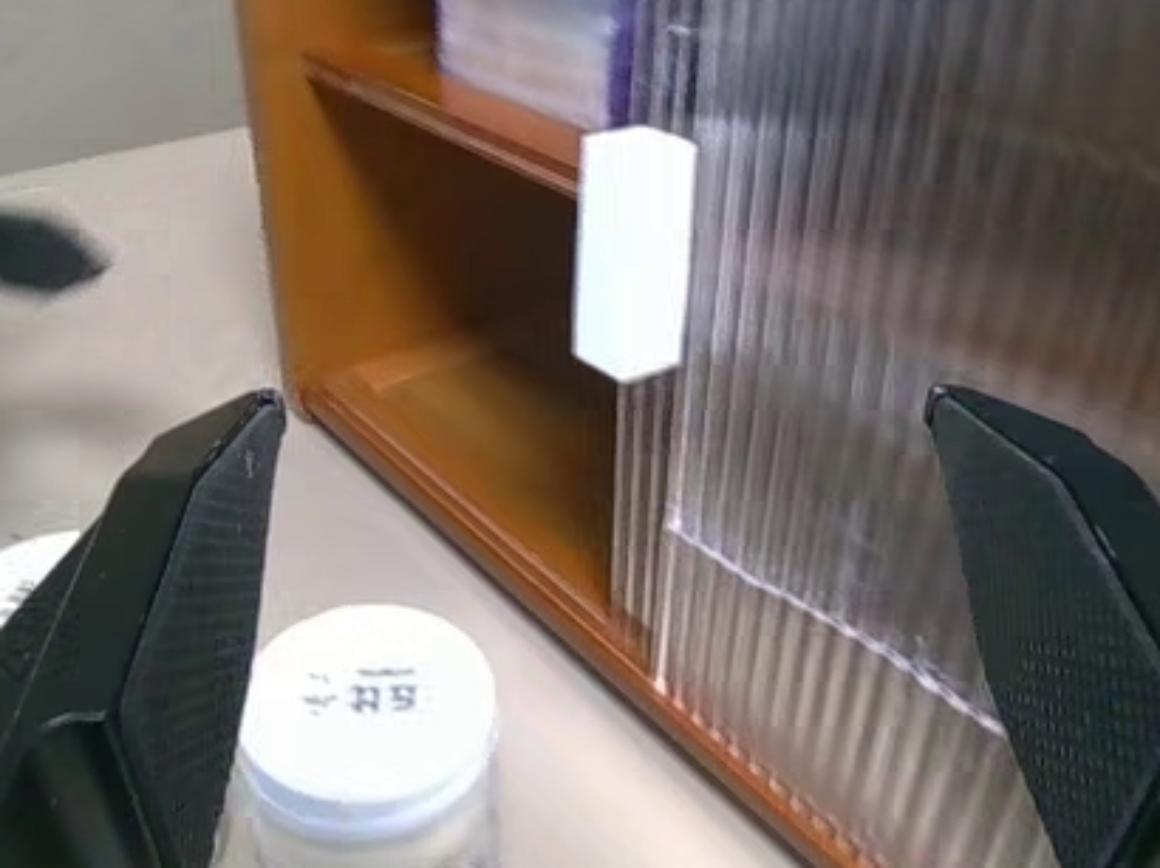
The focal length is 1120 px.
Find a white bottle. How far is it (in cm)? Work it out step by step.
Location: (372, 696)
Edges: (253, 821), (490, 776)
Size in pixels = sqrt((490 - 253)^2 + (821 - 776)^2) = 241 px
Actual size: about 4.2 cm
Depth = focal length * actual size / size in pixels = 1120 * 4.2 / 241 = 19.5 cm
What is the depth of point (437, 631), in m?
0.217
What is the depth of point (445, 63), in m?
0.337
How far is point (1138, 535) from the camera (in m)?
0.080
